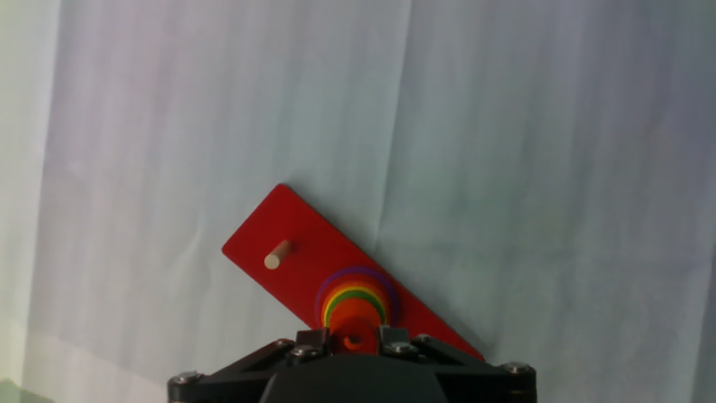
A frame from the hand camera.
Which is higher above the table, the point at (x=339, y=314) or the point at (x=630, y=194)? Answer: the point at (x=339, y=314)
